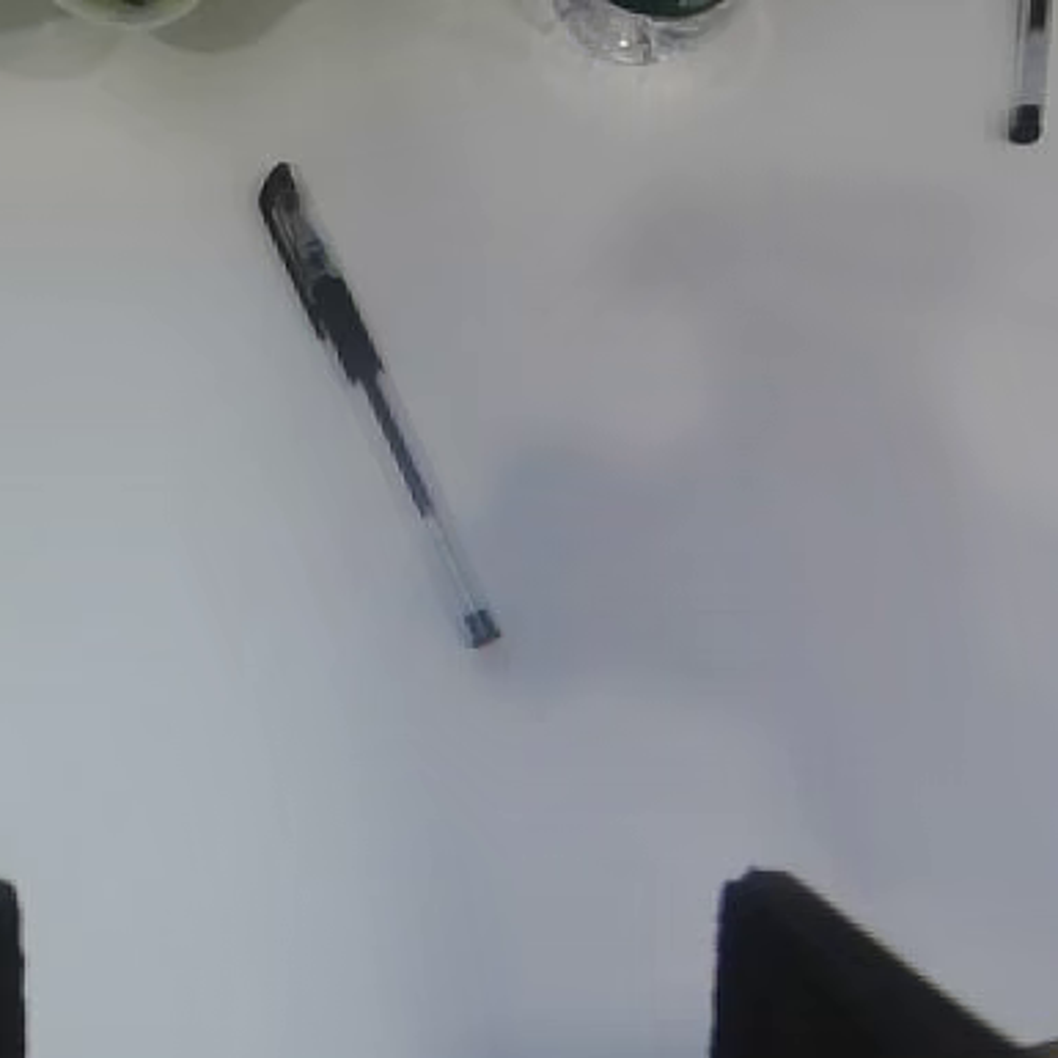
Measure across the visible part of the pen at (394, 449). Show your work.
True size: about 14.9 cm
Endpoints: (269, 173), (483, 643)
Size in the image = sqrt((483 - 269)^2 + (643 - 173)^2) = 516 px
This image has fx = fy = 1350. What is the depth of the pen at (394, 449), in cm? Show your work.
Distance = focal length * true size / size in the image = 1350 * 14.9 / 516 = 39.0 cm
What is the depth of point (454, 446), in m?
0.382
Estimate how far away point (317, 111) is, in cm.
40.1
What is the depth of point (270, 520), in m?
0.374
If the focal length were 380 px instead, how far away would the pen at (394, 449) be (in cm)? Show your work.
Distance = focal length * true size / size in the image = 380 * 14.9 / 516 = 11.0 cm
